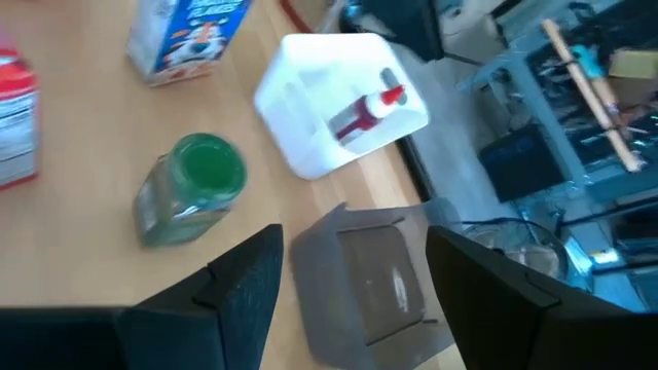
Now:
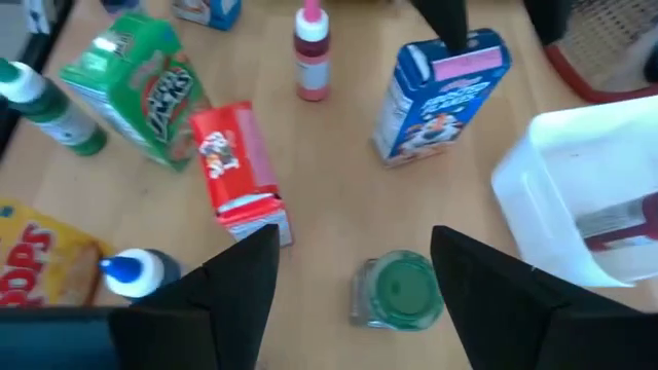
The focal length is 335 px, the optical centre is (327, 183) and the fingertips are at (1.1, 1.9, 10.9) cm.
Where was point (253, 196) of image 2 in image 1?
out of view
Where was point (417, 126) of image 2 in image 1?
[184, 33]
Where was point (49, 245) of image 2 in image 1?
out of view
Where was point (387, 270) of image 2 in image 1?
[190, 151]
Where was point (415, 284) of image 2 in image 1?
[220, 161]
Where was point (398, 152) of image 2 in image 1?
[163, 66]
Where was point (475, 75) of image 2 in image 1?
out of view
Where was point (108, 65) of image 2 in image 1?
out of view
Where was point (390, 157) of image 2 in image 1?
[154, 72]
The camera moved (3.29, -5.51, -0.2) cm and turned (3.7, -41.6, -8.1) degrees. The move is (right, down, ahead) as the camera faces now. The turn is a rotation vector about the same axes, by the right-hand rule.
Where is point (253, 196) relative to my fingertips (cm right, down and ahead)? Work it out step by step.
Match in image 1: out of view, so can't triangulate
Depth: about 18.6 cm
Right of the camera = (x - centre x) * depth / focal length = (253 - 327) * 18.6 / 335 = -4.1 cm
Down from the camera = (y - centre y) * depth / focal length = (196 - 183) * 18.6 / 335 = 0.7 cm
Offset = (right, down, depth) - fingertips = (-4.1, 0.7, 18.6) - (1.1, 1.9, 10.9) = (-5.2, -1.2, 7.7) cm
Would the fingertips close on that exact spot? no
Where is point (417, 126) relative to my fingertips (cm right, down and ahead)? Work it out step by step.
Match in image 1: (184, 33)
Lens distortion: small
Without the rotation = (184, 33) rotated by (-3.7, 41.6, 8.1) degrees = (459, 60)
Parallax in y = 60 - 126 = -66 px
Pixels from centre = 60 - 183 = -123 px
Depth = (focal length * move down - pixels from centre * move ahead) / parallax = (335 * (-5.51) - (-123) * (-0.2)) / (-66) = (-1845.85 - 24.6) / (-66) = -1870.45 / (-66) = 28.3 cm
Right of the camera = (x - centre x) * depth / focal length = (417 - 327) * 28.3 / 335 = 7.6 cm
Down from the camera = (y - centre y) * depth / focal length = (126 - 183) * 28.3 / 335 = -4.8 cm
Offset = (right, down, depth) - fingertips = (7.6, -4.8, 28.3) - (1.1, 1.9, 10.9) = (6.5, -6.7, 17.4) cm
Would the fingertips close on that exact spot? no
